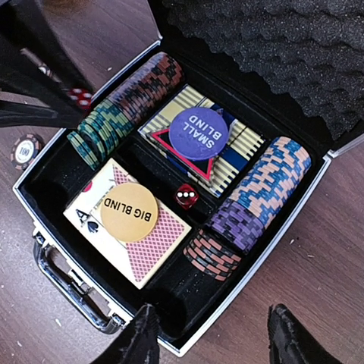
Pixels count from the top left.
To land the fingertips on the open silver case at (305, 53), translate the gripper 6cm right, 10cm up and 10cm forward.
